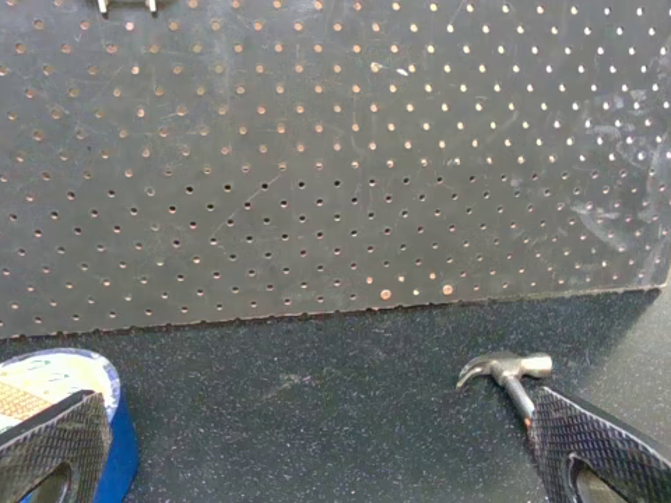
Q1. What's the camera's distance to the surface at column 515, row 38? (Unit: millimetres)
A1. Approximately 317 mm

Q2. Estimate how far the hammer at column 508, row 376 lies from the surface at column 106, row 429 in the physical scene. (Unit: millimetres)
A2. Approximately 260 mm

Q3. How much deeper does the hammer at column 508, row 376 sit in the image than the surface at column 106, row 429? (Unit: millimetres)
A3. Approximately 201 mm

Q4. dist the surface at column 148, row 358 to the surface at column 519, row 119? (Unit: millimetres)
A4. Approximately 313 mm

Q5. From where this photo was taken, how far away is the surface at column 189, row 384? (Unit: millimetres)
A5. Approximately 294 mm

Q6. In this photo, does the surface at column 127, row 179 lie less than 700 mm from the point the shot was taken from?
A6. Yes

Q7. Camera-to-surface at column 487, row 452 range? (Unit: millimetres)
A7. Approximately 262 mm

Q8. Depth of the surface at column 519, row 119 from the viewer? (Unit: millimetres)
A8. Approximately 336 mm

